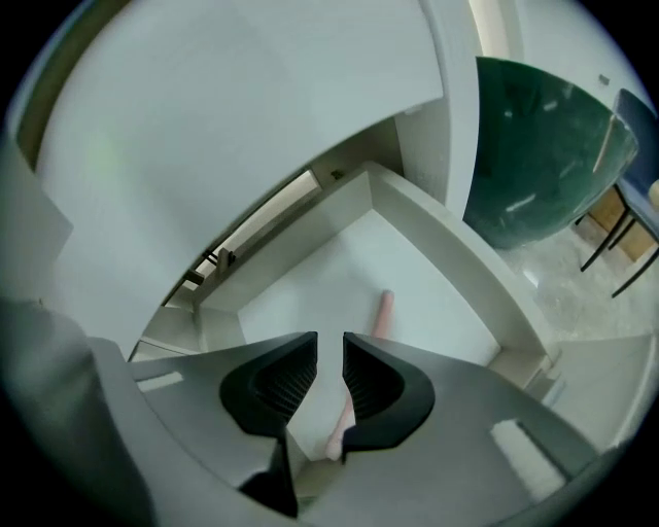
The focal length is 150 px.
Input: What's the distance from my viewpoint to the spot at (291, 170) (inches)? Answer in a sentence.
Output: The camera is separated from the spot at (291, 170) by 2.2 inches.
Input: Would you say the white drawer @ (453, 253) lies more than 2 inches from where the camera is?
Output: Yes
